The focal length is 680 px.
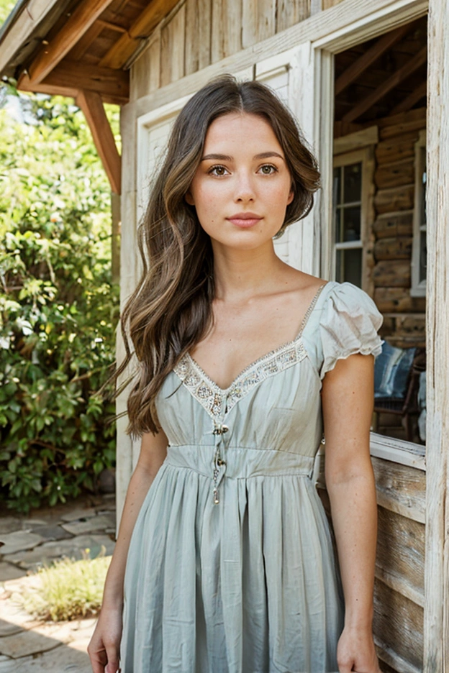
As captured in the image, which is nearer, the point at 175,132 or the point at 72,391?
the point at 175,132

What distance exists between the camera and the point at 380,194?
6.44 m

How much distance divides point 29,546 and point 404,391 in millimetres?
3316

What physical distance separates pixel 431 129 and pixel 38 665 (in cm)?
352

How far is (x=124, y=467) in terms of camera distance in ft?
14.9

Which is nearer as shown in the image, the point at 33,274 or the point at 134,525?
the point at 134,525

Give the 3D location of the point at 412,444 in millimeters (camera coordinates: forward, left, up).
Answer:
(2160, -602, -346)

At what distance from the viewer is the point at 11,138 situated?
648 centimetres

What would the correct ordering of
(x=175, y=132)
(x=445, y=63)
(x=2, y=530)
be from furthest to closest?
1. (x=2, y=530)
2. (x=175, y=132)
3. (x=445, y=63)

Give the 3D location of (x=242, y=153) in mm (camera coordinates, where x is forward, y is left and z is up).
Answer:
(1562, -41, 424)

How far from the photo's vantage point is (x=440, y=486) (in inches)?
55.7

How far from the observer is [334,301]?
5.23ft

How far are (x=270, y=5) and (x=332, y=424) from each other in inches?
93.0

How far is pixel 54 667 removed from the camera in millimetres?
3672

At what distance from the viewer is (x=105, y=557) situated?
486 cm

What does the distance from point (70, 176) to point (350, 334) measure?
5520 mm

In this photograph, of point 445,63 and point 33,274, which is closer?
point 445,63

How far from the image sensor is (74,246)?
21.1 ft

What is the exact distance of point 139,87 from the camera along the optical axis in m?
4.36

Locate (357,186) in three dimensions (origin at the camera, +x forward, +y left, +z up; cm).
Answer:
(668, -131, 148)

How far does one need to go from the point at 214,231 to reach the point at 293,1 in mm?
1844

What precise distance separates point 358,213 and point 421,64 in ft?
5.02

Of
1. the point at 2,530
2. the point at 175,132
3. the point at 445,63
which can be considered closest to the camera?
the point at 445,63
